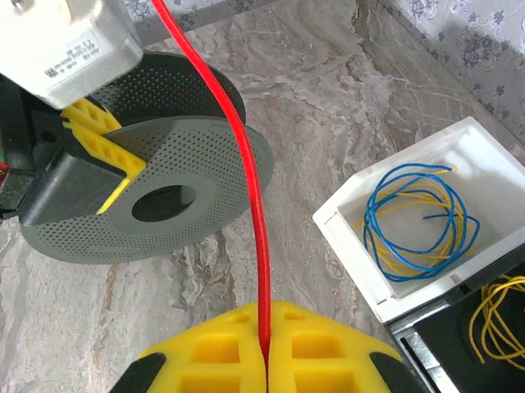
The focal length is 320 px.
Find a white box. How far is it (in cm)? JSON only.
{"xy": [487, 180], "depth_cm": 32.0}
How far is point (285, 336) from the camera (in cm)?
7.0
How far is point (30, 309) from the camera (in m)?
0.338
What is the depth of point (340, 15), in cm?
50.7
